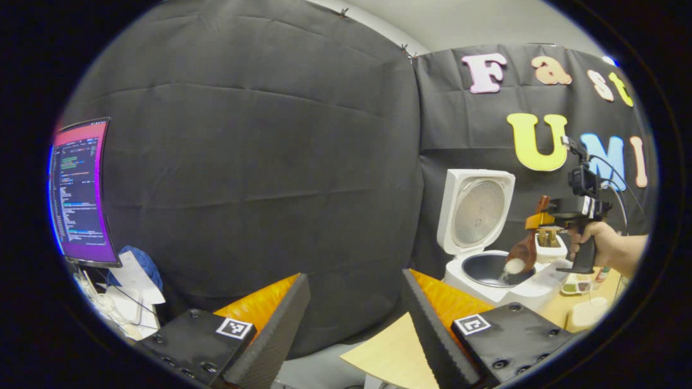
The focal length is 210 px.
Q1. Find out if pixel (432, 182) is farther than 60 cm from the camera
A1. yes

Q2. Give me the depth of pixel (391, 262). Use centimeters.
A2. Depth: 108.7 cm.

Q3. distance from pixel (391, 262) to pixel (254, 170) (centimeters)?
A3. Close to 90.6 cm.

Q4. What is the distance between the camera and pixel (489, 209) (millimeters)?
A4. Depth: 489 mm.

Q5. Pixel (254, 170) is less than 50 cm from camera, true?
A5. no

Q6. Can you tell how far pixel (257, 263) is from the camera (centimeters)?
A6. It's roughly 64.7 cm from the lens.

